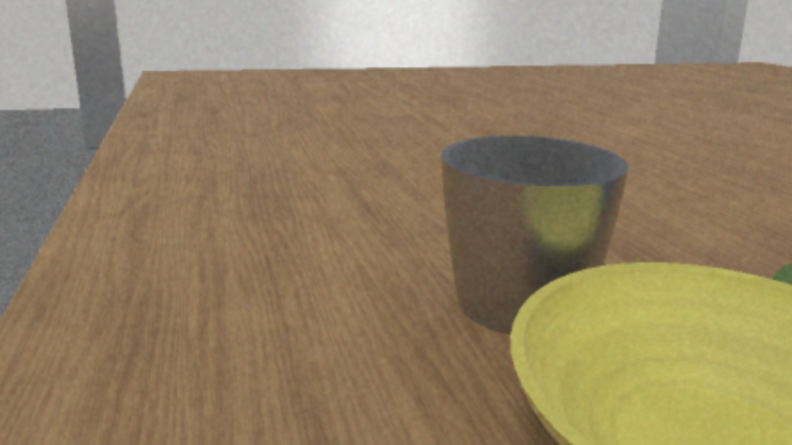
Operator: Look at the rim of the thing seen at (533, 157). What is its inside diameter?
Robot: ~0.071 m
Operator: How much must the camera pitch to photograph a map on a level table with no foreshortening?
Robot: ~68 deg
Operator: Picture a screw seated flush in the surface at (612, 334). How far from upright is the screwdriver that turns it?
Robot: ~42 deg
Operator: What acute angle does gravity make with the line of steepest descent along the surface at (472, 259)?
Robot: ~9 deg
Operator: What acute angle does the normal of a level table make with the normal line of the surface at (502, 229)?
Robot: ~83 deg
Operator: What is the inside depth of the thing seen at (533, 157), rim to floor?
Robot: ~0.063 m
